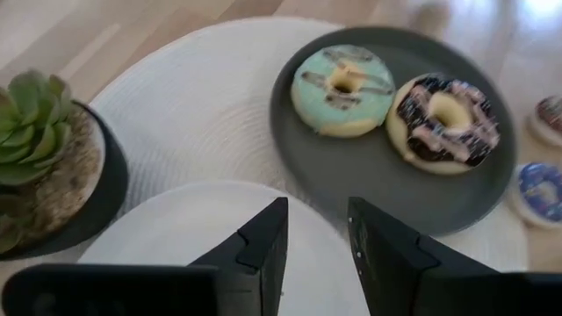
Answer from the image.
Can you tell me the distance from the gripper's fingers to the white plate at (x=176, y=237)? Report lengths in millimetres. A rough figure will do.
127 mm
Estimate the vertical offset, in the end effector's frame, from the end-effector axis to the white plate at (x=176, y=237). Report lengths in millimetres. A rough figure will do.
62 mm down
